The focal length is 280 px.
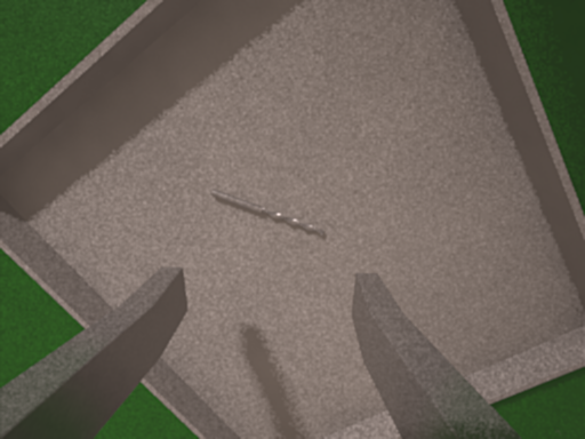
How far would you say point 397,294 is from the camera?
15.3 cm

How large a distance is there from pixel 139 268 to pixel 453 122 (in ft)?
0.557

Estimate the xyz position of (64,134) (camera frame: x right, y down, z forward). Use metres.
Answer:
(-0.106, -0.040, 0.132)

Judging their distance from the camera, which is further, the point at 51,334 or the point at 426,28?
the point at 51,334

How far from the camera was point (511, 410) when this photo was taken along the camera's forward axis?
18.1 centimetres

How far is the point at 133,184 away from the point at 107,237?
3.3 centimetres

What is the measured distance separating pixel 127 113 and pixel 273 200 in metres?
0.077

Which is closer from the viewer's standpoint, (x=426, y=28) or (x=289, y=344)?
(x=426, y=28)

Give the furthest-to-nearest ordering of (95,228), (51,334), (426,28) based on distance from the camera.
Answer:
(51,334)
(95,228)
(426,28)

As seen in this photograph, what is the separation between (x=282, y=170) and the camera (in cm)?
13.4

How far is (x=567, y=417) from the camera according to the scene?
0.594 ft

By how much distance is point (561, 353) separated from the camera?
0.496 ft

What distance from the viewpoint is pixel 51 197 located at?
142mm

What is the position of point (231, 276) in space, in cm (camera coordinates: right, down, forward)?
(-3.3, 3.0, 15.3)

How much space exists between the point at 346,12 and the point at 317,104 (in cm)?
3.6

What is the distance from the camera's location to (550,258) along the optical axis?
144 mm

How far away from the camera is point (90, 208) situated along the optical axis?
0.470 ft
